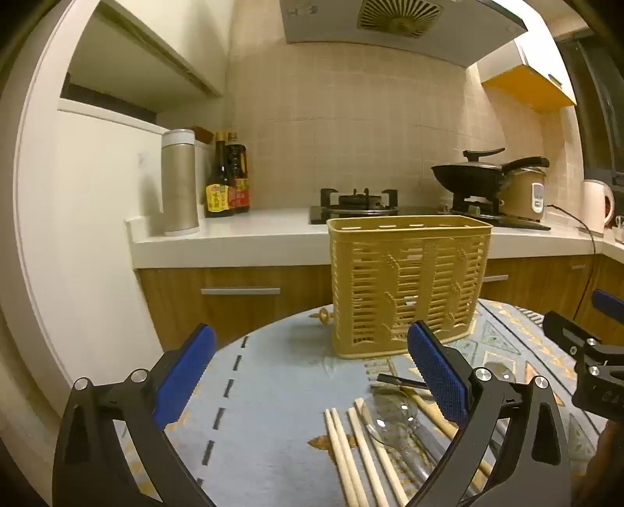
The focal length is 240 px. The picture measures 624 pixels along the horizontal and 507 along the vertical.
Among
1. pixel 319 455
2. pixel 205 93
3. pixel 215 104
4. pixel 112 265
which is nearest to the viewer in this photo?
pixel 319 455

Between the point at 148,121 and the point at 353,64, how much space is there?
0.916 m

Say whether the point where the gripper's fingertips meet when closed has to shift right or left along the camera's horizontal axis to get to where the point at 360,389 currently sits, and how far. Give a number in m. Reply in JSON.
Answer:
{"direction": "right", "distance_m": 0.049}

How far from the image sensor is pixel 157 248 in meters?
0.368

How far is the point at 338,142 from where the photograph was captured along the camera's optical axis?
867mm

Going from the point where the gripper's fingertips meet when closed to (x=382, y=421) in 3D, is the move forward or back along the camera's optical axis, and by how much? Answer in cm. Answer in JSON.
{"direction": "forward", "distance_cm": 3.7}

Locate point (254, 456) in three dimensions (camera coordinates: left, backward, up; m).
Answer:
(0.045, -0.138, -0.157)

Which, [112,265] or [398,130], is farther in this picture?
[398,130]

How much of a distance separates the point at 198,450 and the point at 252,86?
1.103 m

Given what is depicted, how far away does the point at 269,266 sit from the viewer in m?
0.381

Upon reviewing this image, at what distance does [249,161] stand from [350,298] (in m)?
0.830

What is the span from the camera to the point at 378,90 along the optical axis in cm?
79.6

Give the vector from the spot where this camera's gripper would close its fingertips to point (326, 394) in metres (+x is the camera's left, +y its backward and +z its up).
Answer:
(-0.014, -0.076, -0.097)

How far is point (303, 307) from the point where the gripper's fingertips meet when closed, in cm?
28.1

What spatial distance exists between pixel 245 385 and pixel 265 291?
0.191 metres

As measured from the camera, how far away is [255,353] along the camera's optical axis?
27.0 centimetres

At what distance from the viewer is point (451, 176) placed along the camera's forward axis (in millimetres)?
632

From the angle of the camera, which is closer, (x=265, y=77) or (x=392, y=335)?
(x=392, y=335)

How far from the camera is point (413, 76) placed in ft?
2.511

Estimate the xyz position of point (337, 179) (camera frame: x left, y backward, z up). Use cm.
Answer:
(-10.0, -90.9, 31.4)

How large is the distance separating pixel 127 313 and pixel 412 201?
3.376 feet

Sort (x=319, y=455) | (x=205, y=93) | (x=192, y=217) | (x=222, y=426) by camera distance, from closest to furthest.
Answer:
(x=319, y=455)
(x=222, y=426)
(x=192, y=217)
(x=205, y=93)

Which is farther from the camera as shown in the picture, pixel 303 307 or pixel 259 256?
pixel 303 307

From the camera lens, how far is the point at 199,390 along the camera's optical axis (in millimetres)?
207

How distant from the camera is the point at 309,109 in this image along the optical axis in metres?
0.826

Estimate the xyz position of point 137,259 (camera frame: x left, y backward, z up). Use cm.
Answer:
(33.3, -37.2, -0.2)

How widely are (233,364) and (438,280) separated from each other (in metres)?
0.247
